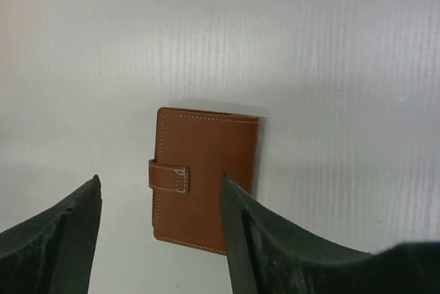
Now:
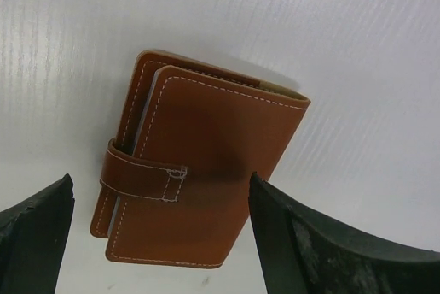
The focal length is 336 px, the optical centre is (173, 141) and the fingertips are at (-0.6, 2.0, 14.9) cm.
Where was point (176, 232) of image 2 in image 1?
[192, 218]
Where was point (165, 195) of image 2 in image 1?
[178, 188]
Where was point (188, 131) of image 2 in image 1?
[182, 144]
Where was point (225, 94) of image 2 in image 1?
[198, 120]
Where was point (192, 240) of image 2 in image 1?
[203, 225]
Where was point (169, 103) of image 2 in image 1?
[169, 130]
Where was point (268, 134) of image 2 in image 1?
[235, 142]
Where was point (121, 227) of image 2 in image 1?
[158, 212]
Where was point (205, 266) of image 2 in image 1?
[221, 252]
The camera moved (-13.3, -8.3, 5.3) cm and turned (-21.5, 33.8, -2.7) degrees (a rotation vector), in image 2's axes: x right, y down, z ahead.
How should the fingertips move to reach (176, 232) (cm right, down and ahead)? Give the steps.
Same point in image 1: (192, 218)
Lens distortion: small
Corrected for the turn = (192, 218) rotated by (21.5, -33.8, 2.7) degrees = (-28, 84)
Disparity in x = -28 - 176 = -204 px
Pixels from centre = -28 - 173 = -201 px
Depth = (focal length * move right - pixels from centre * move ahead) / disparity = (336 * (-13.3) - (-201) * 5.3) / (-204) = (-4468.8 - (-1065.3)) / (-204) = -3403.5 / (-204) = 16.7 cm
Right of the camera = (x - centre x) * depth / focal length = (176 - 173) * 16.7 / 336 = 0.1 cm
Down from the camera = (y - centre y) * depth / focal length = (232 - 141) * 16.7 / 336 = 4.5 cm
Offset = (right, down, depth) - fingertips = (0.1, 4.5, 16.7) - (-0.6, 2.0, 14.9) = (0.7, 2.5, 1.8) cm
Would closing now pinch that exact spot? no
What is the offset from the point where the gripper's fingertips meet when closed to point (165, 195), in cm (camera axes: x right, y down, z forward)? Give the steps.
Same point in image 1: (178, 188)
Lens distortion: small
Corrected for the turn = (178, 188) rotated by (21.5, -33.8, 2.7) degrees = (-49, 47)
Disparity in x = -49 - 165 = -214 px
Pixels from centre = -49 - 173 = -222 px
Depth = (focal length * move right - pixels from centre * move ahead) / disparity = (336 * (-13.3) - (-222) * 5.3) / (-214) = (-4468.8 - (-1176.6)) / (-214) = -3292.2 / (-214) = 15.4 cm
Right of the camera = (x - centre x) * depth / focal length = (165 - 173) * 15.4 / 336 = -0.4 cm
Down from the camera = (y - centre y) * depth / focal length = (195 - 141) * 15.4 / 336 = 2.5 cm
Offset = (right, down, depth) - fingertips = (-0.4, 2.5, 15.4) - (-0.6, 2.0, 14.9) = (0.2, 0.5, 0.5) cm
Would closing now pinch that exact spot? yes
